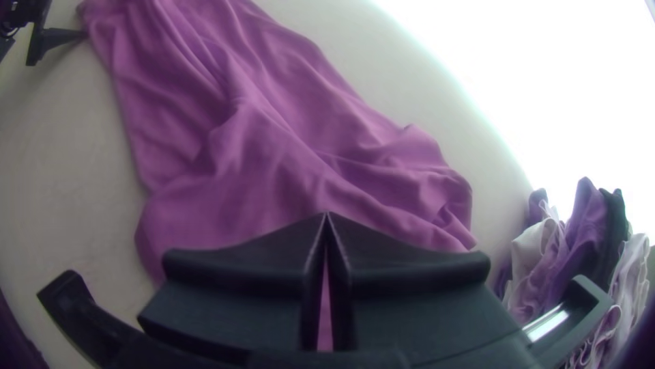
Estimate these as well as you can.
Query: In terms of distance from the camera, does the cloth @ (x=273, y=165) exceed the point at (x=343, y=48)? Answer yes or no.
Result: No
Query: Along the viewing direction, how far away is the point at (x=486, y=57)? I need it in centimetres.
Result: 33.5 centimetres
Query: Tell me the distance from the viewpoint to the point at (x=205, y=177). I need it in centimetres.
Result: 13.1 centimetres
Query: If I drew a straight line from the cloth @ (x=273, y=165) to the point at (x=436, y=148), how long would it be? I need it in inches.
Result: 5.5 inches
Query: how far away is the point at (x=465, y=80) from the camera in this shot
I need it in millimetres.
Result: 313 millimetres
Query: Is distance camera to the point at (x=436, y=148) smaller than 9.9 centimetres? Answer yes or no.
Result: No
